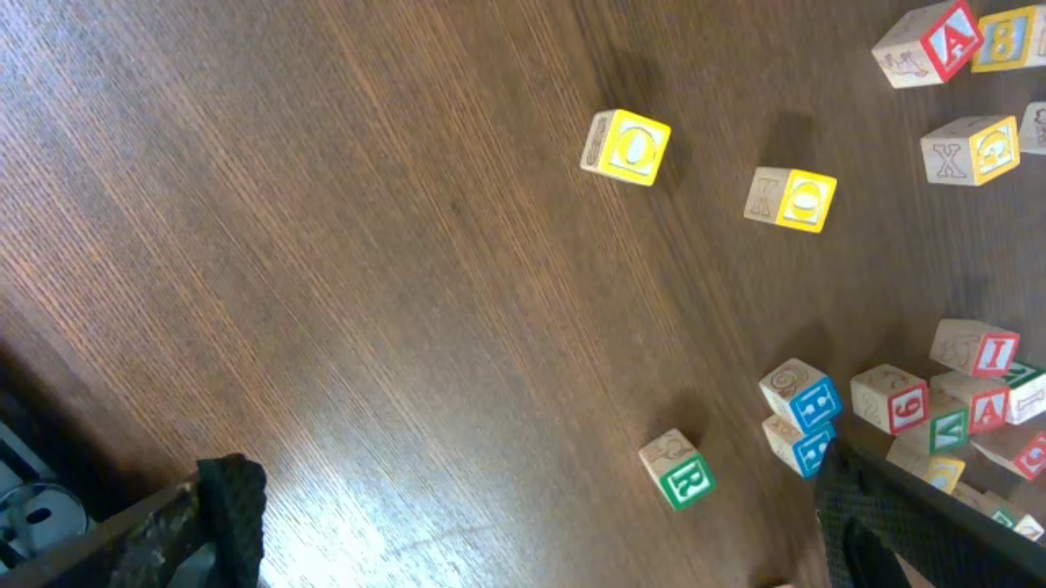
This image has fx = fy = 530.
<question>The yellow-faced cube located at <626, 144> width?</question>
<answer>Approximately 39 millimeters.</answer>
